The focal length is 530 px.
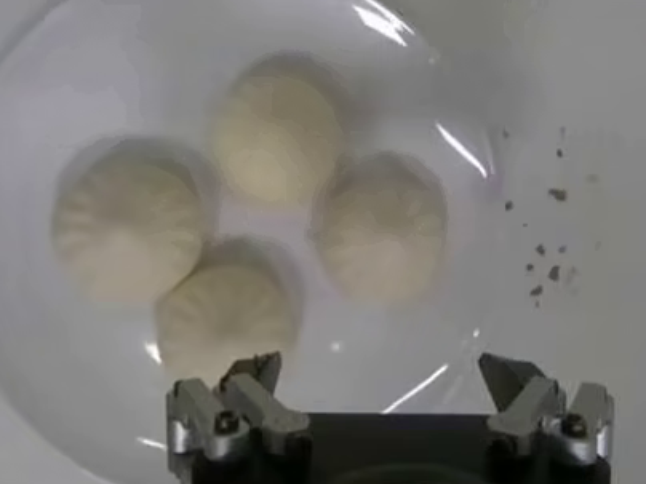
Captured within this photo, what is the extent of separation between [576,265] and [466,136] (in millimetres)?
126

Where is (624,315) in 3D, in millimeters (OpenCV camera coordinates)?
(221, 54, 368)

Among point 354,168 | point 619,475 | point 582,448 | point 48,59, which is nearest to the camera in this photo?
point 582,448

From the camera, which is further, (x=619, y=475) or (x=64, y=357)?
(x=619, y=475)

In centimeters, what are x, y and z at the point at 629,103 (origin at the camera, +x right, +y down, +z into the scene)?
(22.3, -10.1, 36.4)

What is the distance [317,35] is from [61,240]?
7.23 inches

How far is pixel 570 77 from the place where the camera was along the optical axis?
35.7 cm

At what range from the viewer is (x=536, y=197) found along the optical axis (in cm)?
35.5

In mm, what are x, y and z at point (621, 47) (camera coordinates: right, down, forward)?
(216, -141, 361)

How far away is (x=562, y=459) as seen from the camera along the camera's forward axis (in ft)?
0.462

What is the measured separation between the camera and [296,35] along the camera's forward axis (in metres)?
0.316

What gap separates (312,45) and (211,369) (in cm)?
19.7

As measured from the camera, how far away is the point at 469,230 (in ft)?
1.126

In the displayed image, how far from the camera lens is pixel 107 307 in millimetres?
305

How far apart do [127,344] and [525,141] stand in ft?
0.940

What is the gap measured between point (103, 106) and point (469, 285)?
0.818 feet

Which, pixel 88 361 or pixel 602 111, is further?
pixel 602 111

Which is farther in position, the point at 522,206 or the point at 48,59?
the point at 522,206

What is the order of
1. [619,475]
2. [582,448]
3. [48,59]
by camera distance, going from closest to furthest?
[582,448] < [48,59] < [619,475]

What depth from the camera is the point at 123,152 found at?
0.308 m

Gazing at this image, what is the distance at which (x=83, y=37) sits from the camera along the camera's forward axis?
291 millimetres

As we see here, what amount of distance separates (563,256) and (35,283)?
13.11 inches

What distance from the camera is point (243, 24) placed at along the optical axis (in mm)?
311
